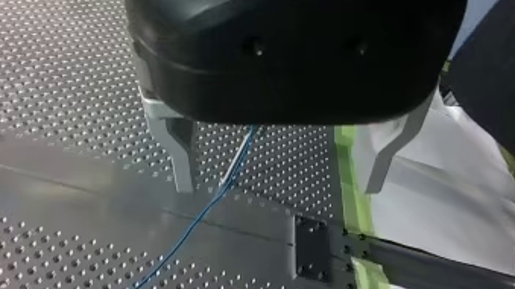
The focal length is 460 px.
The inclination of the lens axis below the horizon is 41°.
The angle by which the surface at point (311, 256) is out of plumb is 88°.
